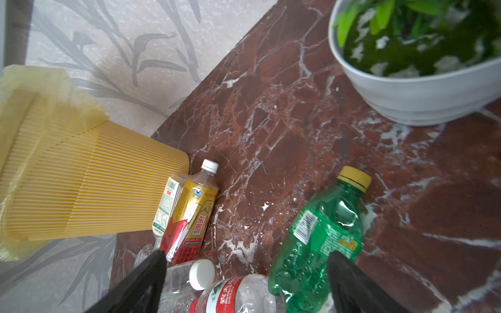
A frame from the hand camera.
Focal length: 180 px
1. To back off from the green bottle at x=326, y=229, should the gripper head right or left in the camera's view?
left
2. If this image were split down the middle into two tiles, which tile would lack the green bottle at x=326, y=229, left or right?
left
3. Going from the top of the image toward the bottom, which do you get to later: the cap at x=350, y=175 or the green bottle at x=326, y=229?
the green bottle
